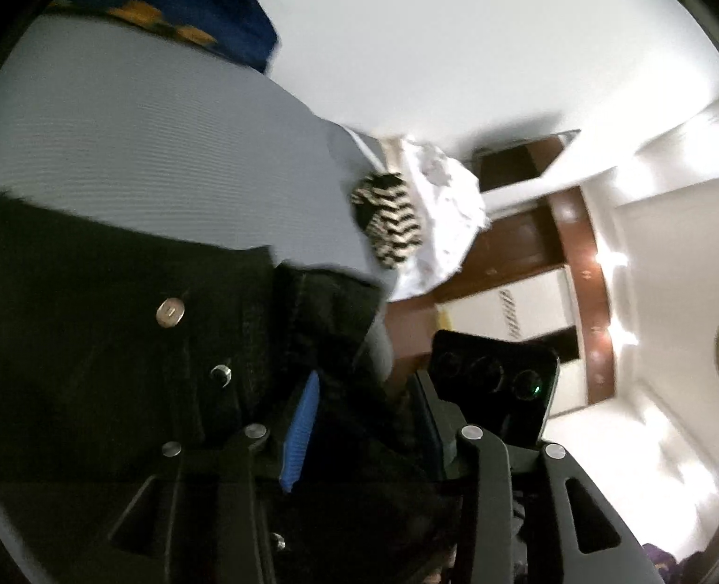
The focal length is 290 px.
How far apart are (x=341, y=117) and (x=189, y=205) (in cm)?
64.7

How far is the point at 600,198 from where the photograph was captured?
2612 mm

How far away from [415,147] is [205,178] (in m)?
0.961

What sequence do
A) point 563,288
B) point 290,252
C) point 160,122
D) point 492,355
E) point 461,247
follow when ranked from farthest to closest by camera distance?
point 563,288 → point 461,247 → point 290,252 → point 160,122 → point 492,355

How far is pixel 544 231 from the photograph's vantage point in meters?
3.133

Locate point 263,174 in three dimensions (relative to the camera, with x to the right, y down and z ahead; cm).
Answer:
(-12.6, -15.5, 34.5)

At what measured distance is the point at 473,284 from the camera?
3511mm

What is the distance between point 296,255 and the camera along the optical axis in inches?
14.66

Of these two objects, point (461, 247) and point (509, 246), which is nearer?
point (461, 247)

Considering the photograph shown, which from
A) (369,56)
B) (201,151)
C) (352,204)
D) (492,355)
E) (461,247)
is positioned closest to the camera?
(492,355)

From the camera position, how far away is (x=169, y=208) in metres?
0.203

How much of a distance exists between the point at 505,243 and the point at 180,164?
3.751 metres

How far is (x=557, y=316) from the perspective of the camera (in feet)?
10.489

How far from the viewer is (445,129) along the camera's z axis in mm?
941

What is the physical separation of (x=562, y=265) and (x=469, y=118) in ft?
10.260

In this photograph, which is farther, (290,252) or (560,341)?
(560,341)

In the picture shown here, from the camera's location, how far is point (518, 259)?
10.838ft

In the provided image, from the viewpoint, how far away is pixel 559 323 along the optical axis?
10.482 ft

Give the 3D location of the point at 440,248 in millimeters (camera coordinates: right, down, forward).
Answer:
(313, -168, 1084)

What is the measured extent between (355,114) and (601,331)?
4116 millimetres

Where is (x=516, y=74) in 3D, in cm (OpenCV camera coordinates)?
(47.9, -68.0, 60.6)

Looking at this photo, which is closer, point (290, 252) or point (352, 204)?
point (290, 252)

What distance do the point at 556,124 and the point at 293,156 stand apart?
1.355 meters
